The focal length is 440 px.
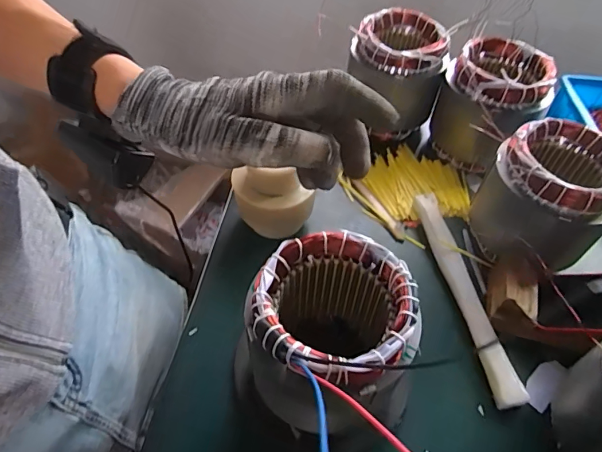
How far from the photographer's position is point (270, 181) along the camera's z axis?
55.6cm

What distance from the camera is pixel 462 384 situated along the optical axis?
51.3 cm

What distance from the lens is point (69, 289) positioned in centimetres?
38.1

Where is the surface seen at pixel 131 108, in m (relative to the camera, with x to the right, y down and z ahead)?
(-0.100, -0.069, 0.260)

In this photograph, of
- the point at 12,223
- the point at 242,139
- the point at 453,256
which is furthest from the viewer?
the point at 453,256

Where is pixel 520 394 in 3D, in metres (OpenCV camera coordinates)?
(0.239, 0.184, 0.482)

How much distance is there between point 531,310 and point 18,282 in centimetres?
53.3

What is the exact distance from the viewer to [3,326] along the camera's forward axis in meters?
0.308

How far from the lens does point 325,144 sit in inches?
9.99

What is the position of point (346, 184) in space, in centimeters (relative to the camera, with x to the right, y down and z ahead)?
(7.1, -6.5, 68.8)

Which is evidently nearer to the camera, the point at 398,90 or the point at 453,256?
the point at 453,256

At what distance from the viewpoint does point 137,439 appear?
0.530 meters

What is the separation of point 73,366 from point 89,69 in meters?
0.264

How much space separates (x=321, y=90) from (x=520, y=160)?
0.351 metres

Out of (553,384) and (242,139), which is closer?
(242,139)

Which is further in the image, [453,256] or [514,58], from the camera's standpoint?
[514,58]

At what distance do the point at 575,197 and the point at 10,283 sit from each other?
540mm

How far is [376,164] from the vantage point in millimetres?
722

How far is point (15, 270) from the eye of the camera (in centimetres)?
30.8

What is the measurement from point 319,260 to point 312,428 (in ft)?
0.540

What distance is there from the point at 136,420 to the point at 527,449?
0.435 meters

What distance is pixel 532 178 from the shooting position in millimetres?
504

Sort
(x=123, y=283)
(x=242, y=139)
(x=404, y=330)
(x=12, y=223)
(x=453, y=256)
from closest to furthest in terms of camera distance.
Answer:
1. (x=242, y=139)
2. (x=12, y=223)
3. (x=404, y=330)
4. (x=123, y=283)
5. (x=453, y=256)
